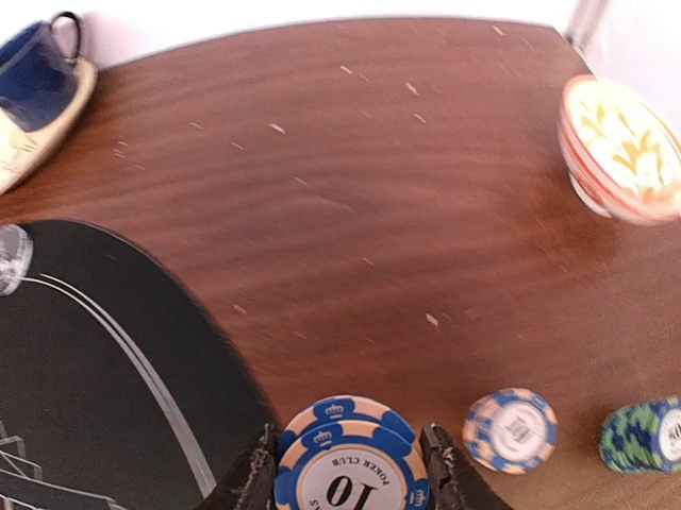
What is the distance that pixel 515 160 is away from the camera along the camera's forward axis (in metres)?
0.24

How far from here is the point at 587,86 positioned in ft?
0.66

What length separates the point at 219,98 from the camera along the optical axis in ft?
0.89

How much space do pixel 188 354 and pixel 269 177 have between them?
123mm

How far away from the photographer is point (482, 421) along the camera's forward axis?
151 mm

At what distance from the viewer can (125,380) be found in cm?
17.4

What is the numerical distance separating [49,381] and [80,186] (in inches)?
6.16

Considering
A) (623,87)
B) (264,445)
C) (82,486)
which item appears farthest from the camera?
(623,87)

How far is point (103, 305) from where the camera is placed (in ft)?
0.63

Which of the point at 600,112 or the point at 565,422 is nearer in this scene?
the point at 565,422

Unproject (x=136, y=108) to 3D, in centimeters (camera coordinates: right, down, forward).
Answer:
(-19.0, -13.1, 27.3)

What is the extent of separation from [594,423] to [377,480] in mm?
165

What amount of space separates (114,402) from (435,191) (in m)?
0.24

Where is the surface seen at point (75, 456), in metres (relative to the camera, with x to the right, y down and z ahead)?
(-0.165, 0.124, 0.152)

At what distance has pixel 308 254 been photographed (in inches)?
8.22

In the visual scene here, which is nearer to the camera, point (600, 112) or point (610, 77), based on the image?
point (600, 112)

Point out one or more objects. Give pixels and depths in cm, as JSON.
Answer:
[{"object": "brown table", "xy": [351, 191], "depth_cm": 22.7}]

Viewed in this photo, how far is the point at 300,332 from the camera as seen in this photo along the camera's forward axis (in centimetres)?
19.0
